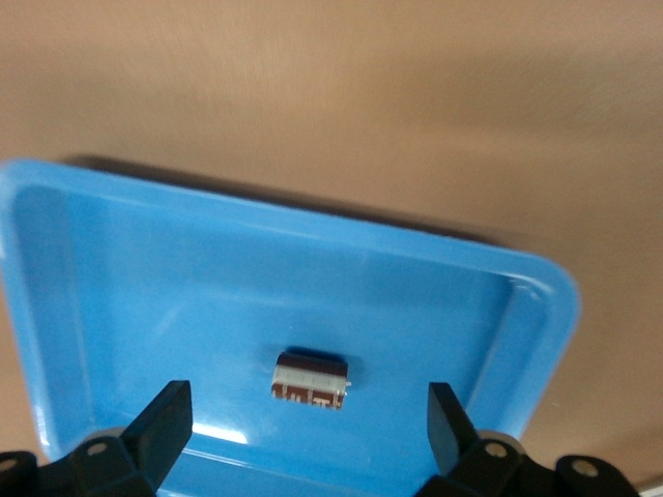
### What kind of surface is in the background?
A plain tan or brown surface

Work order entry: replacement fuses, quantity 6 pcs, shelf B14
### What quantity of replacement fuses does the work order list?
The work order lists 6 pcs of replacement fuses.

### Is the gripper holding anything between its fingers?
No, the gripper's fingers are open and not holding anything.

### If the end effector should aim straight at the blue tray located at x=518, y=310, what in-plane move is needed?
right 11.9 centimetres; up 2.2 centimetres

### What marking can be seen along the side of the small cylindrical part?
It has a pale stripe running along its dark brown side.

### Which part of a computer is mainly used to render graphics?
The graphics card, or GPU

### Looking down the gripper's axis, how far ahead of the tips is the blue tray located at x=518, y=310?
7.5 centimetres

